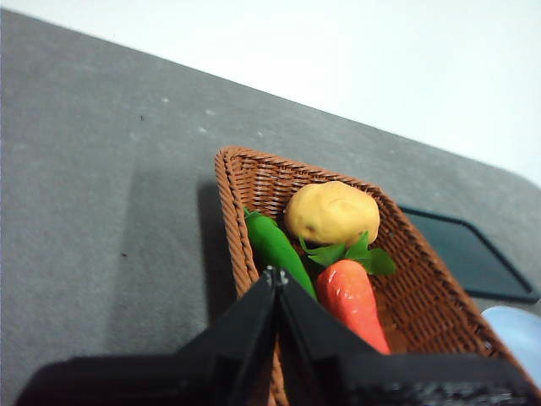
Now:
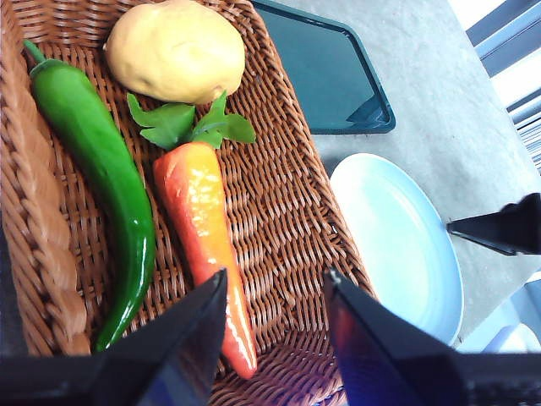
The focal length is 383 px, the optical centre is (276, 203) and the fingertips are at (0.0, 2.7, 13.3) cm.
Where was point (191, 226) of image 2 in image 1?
[350, 318]
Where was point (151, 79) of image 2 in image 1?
[314, 225]
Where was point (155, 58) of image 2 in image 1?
[318, 210]
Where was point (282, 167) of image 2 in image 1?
[424, 296]
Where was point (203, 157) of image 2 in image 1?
[355, 270]
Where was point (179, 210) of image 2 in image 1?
[339, 306]
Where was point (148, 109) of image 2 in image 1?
[311, 248]
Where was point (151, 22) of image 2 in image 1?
[315, 190]
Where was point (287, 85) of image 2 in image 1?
[417, 233]
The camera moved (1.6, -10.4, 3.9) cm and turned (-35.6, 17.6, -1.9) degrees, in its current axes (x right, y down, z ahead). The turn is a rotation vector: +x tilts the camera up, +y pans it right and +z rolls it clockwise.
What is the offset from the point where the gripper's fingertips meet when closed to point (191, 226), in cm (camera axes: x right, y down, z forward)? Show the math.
Match in image 1: (350, 318)
Lens distortion: small
With the camera's turn undone = (350, 318) rotated by (35.6, -17.6, 1.9) degrees = (228, 70)
Parallax in y = 70 − 226 = -156 px
Pixels from centre = 70 − 203 = -133 px
Depth = (focal length × move down − pixels from centre × move ahead) ÷ parallax = (383 × (-10.4) − (-133) × 3.9) ÷ (-156) = (-3983.2 − (-518.7)) ÷ (-156) = -3464.5 ÷ (-156) = 22.2 cm
Right of the camera = (x − centre x) × depth ÷ focal length = (191 − 276) × 22.2 ÷ 383 = -4.9 cm
Down from the camera = (y − centre y) × depth ÷ focal length = (226 − 203) × 22.2 ÷ 383 = 1.3 cm
From the fingertips = (right, down, depth) − fingertips = (-4.9, 1.3, 22.2) − (0.0, 2.7, 13.3) = (-4.9, -1.4, 8.9) cm
Between the fingers? no
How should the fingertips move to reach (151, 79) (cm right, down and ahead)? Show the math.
Match in image 1: (314, 225)
Lens distortion: small
With the camera's turn undone = (314, 225) rotated by (35.6, -17.6, 1.9) degrees = (190, -44)
Parallax in y = -44 − 79 = -123 px
Pixels from centre = -44 − 203 = -247 px
Depth = (focal length × move down − pixels from centre × move ahead) ÷ parallax = (383 × (-10.4) − (-247) × 3.9) ÷ (-123) = (-3983.2 − (-963.3)) ÷ (-123) = -3019.9 ÷ (-123) = 24.6 cm
Right of the camera = (x − centre x) × depth ÷ focal length = (151 − 276) × 24.6 ÷ 383 = -8.0 cm
Down from the camera = (y − centre y) × depth ÷ focal length = (79 − 203) × 24.6 ÷ 383 = -8.0 cm
From the fingertips = (right, down, depth) − fingertips = (-8.0, -8.0, 24.6) − (0.0, 2.7, 13.3) = (-8.0, -10.7, 11.3) cm
Between the fingers? no
